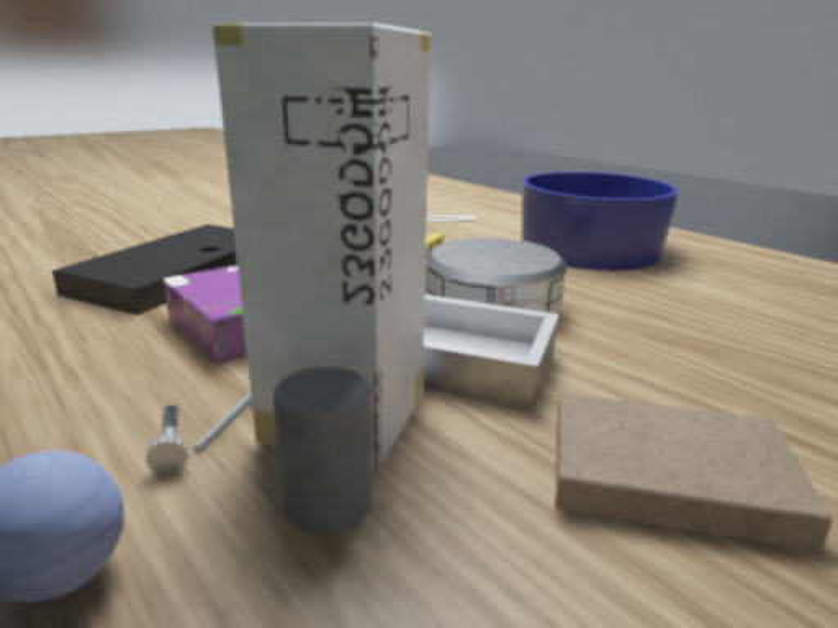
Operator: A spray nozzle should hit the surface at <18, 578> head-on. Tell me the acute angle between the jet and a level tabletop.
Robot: Approximately 1 degree.
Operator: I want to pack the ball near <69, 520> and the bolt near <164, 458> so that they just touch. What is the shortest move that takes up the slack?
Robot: Approximately 3 centimetres.
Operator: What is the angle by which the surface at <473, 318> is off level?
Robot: Approximately 90 degrees.
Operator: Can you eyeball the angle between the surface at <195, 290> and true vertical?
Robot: Approximately 90 degrees.
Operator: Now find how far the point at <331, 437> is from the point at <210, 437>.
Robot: Approximately 8 centimetres.
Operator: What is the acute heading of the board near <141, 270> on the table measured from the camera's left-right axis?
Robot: Approximately 65 degrees.
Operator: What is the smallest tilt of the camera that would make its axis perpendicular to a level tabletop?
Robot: Approximately 67 degrees.
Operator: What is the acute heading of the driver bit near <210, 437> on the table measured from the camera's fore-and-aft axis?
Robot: Approximately 15 degrees.
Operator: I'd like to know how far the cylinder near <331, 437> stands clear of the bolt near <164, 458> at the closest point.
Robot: Approximately 4 centimetres.
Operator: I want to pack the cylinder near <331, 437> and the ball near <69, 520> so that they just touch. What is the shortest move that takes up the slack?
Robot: Approximately 5 centimetres.
